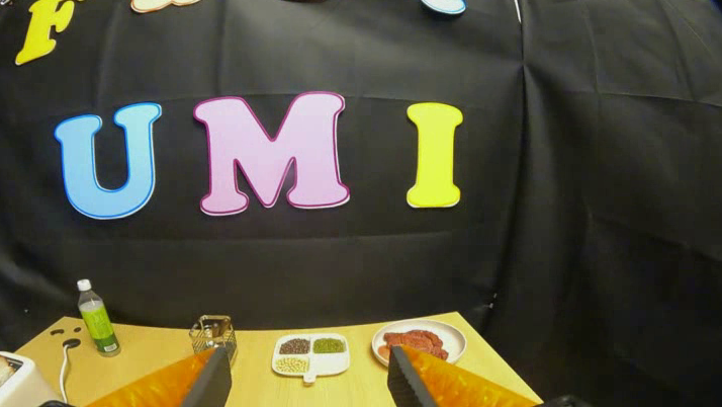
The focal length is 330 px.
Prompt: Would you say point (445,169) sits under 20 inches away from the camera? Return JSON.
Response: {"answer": false}

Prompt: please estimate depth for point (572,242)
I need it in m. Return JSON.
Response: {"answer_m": 0.851}

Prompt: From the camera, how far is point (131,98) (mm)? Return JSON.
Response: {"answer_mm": 650}

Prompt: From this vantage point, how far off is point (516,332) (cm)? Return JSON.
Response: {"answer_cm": 96.5}

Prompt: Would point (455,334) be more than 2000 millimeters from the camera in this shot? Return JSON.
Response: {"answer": false}

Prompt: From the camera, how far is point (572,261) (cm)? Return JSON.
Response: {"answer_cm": 84.8}

